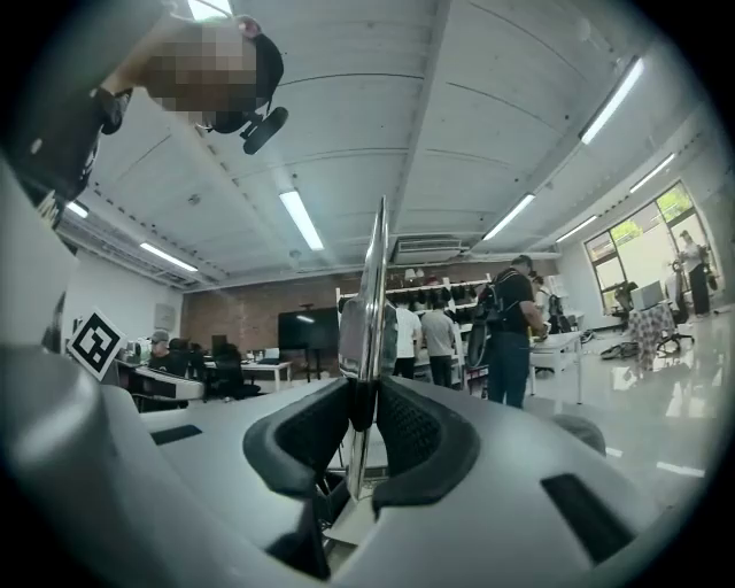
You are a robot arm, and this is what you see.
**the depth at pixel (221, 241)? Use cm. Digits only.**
254.8

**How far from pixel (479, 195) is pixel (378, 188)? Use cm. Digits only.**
160.9

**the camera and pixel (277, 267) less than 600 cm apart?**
Yes

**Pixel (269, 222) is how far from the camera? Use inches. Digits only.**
94.4

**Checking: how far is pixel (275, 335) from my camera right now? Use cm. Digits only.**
347.3

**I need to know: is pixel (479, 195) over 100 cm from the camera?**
Yes

